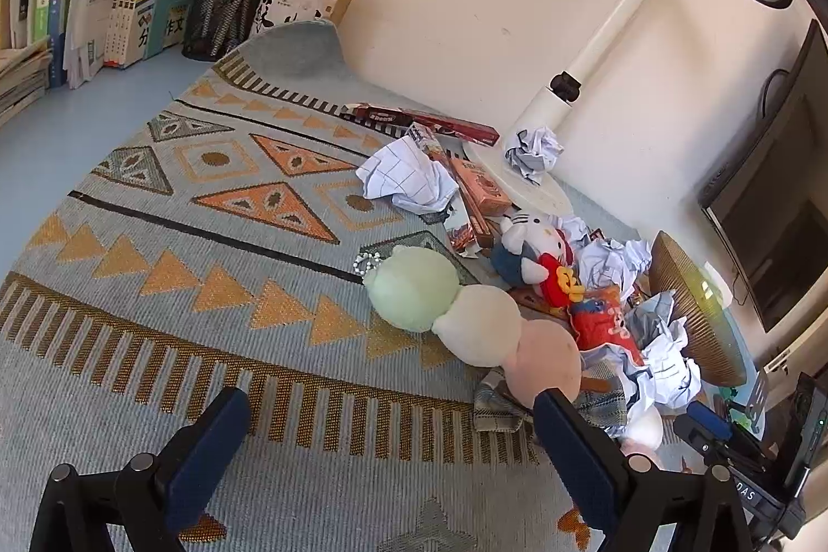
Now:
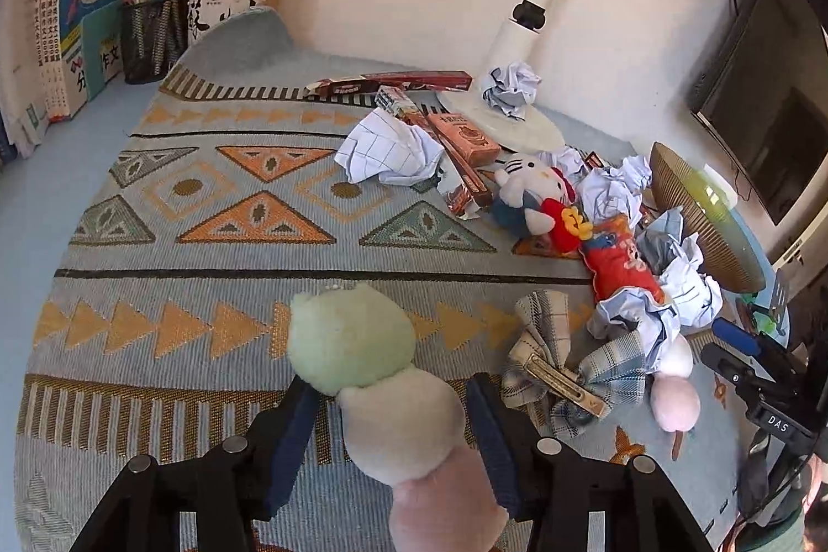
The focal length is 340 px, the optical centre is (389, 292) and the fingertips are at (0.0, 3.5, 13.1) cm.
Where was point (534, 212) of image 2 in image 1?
[531, 262]
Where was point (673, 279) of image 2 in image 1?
[655, 355]
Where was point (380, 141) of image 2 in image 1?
[401, 166]
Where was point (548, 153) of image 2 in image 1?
[556, 217]
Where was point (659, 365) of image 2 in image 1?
[628, 430]
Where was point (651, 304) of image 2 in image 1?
[629, 363]
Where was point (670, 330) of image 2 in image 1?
[645, 395]
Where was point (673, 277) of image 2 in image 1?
[655, 353]
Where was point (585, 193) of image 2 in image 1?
[583, 260]
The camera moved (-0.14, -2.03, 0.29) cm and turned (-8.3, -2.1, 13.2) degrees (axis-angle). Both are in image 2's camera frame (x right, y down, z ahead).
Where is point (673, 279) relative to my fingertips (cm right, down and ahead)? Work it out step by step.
Match in image 1: (655, 355)
Lens distortion: too large to triangulate
Estimated depth ≈ 20.2 cm
Right of the camera ≈ 22.8 cm
Down from the camera ≈ -1.0 cm
Offset = (right, down, depth) - fingertips = (22.8, -1.0, 20.2) - (0.0, 3.5, 13.1) = (22.8, -4.5, 7.1) cm
Is that point where the fingertips would close? no
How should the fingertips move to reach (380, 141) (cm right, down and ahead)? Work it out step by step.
Match in image 1: (401, 166)
Lens distortion: too large to triangulate
Estimated depth ≈ 19.4 cm
Right of the camera ≈ -0.5 cm
Down from the camera ≈ -9.2 cm
Offset = (right, down, depth) - fingertips = (-0.5, -9.2, 19.4) - (0.0, 3.5, 13.1) = (-0.5, -12.7, 6.3) cm
Is that point where the fingertips would close? no
